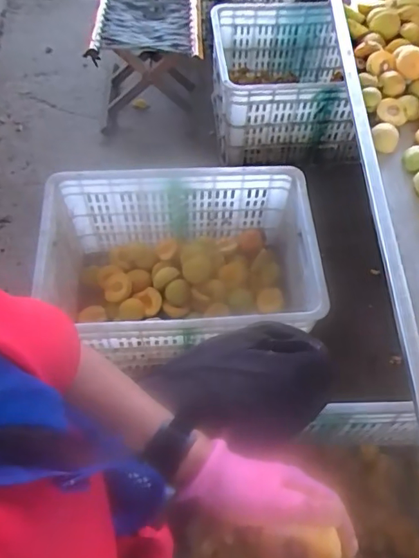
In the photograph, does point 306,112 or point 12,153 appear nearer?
point 306,112

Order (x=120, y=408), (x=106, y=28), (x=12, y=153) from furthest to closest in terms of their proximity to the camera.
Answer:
(x=12, y=153), (x=106, y=28), (x=120, y=408)

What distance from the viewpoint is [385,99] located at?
943 mm

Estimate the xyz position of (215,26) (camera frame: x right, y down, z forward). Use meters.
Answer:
(0.018, -0.692, 1.344)

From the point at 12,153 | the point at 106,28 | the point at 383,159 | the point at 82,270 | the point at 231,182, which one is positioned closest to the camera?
the point at 383,159

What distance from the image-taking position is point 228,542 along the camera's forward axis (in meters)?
0.81

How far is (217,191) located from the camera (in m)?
1.08

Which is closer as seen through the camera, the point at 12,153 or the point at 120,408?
the point at 120,408

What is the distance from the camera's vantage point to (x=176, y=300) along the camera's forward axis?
3.661ft

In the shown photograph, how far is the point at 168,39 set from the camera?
4.326 ft

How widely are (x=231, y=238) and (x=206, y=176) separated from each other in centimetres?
20.8

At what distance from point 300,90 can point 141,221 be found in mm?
507

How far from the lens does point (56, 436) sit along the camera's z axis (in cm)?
31.8

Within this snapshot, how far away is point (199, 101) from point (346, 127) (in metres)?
0.54

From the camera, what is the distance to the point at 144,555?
0.46 meters

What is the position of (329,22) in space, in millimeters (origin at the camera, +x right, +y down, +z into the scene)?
(347, -742, 1408)

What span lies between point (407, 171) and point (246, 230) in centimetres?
42.5

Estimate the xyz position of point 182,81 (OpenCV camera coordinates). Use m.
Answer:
(-0.086, -0.634, 1.576)

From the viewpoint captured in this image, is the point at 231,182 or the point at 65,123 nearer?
the point at 231,182

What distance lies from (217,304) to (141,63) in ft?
2.59

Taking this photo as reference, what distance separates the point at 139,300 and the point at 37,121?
2.541 feet

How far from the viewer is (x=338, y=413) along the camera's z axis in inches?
30.95

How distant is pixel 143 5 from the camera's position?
140.9 cm
